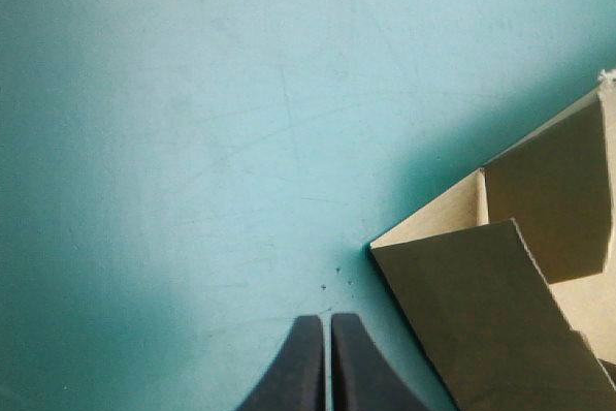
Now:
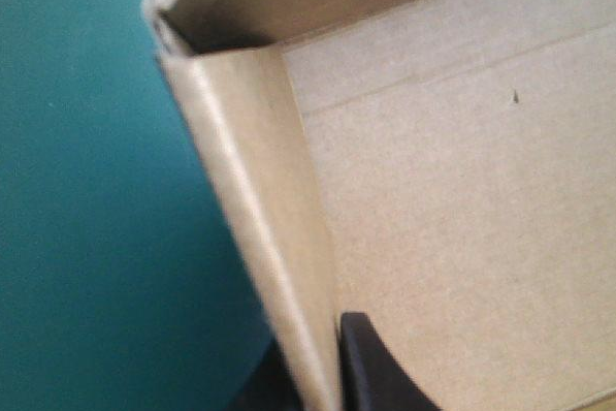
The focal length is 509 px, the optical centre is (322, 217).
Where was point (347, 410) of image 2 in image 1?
on the gripper
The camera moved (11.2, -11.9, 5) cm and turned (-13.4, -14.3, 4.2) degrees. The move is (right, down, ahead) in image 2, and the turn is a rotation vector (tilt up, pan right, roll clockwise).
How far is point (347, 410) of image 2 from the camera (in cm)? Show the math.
In image 1: it moves with the camera, so can't triangulate
Estimated depth ~ 9.2 cm
